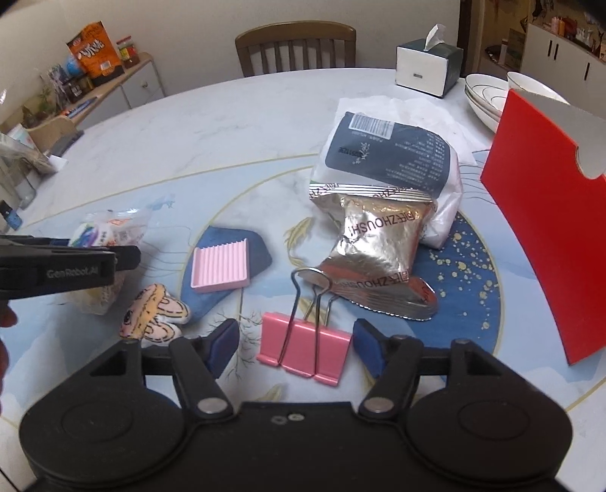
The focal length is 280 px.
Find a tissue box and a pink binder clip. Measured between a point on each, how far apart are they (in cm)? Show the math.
Tissue box: at (434, 70), depth: about 32.5 cm
Pink binder clip: at (308, 349), depth: about 15.0 cm
Gap in the image plane: about 39.6 cm
Depth gap = 32.5 - 15.0 = 17.5 cm
Straight-line distance = sqrt(gap in the image plane^2 + depth gap^2) = sqrt(39.6^2 + 17.5^2) = 43.3 cm
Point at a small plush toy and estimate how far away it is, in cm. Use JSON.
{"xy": [152, 318], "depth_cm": 15.9}
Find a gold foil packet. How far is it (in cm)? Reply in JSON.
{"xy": [379, 221], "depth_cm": 16.3}
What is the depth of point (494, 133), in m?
0.30
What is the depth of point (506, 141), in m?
0.18
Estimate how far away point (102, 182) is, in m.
0.32
